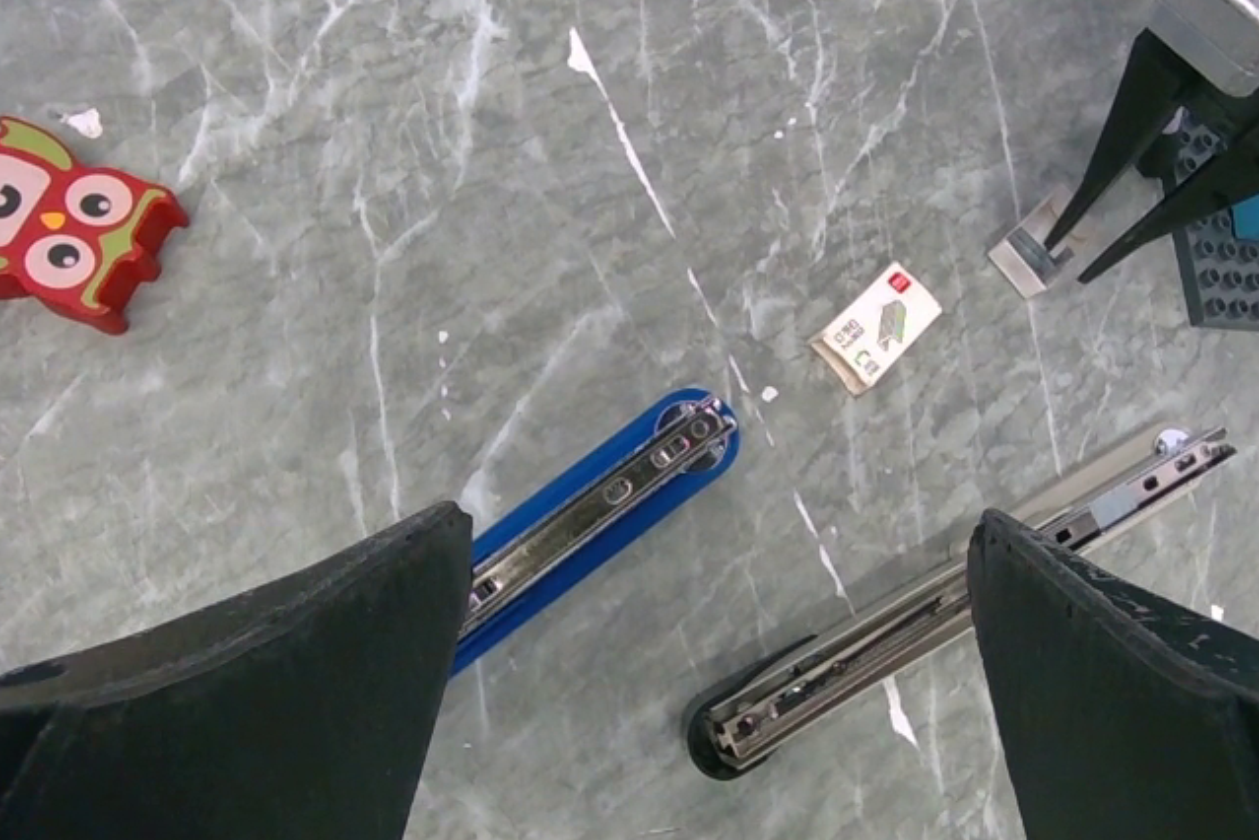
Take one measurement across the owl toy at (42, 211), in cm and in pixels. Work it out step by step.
Actual size ≈ 5.1 cm
Endpoints: (19, 297), (61, 143)
Size in pixels = √((61 - 19)² + (297 - 143)²) = 160 px
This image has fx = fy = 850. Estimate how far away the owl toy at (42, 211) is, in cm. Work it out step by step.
Distance = focal length · actual size / size in pixels = 850 · 5.1 / 160 = 27.1 cm
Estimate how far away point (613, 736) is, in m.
0.30
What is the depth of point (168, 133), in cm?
29.6
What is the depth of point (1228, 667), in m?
0.08
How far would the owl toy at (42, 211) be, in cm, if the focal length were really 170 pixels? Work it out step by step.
Distance = focal length · actual size / size in pixels = 170 · 5.1 / 160 = 5.4 cm
